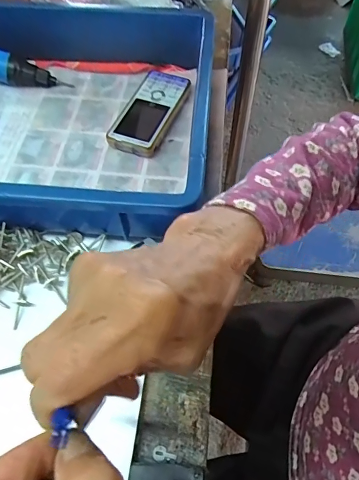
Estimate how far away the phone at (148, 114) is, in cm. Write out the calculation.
Edges: (170, 73), (124, 152)
True size parallel to the image plane: about 10.5 cm
Apparent size = sqrt((170 - 124)^2 + (152 - 73)^2) = 91 px
Focal length: about 390 px
Distance = focal length * true size / apparent size = 390 * 10.5 / 91 = 45.0 cm
